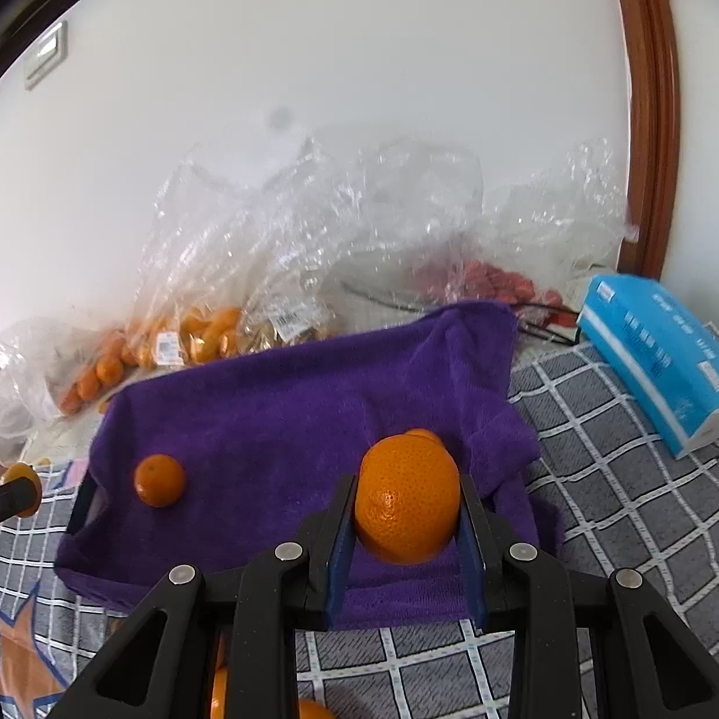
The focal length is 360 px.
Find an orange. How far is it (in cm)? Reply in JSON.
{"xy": [406, 505], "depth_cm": 9.4}
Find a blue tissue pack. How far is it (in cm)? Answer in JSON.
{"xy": [686, 382], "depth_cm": 18.1}
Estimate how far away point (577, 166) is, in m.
0.292
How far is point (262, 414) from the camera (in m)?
0.280
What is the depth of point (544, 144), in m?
0.344
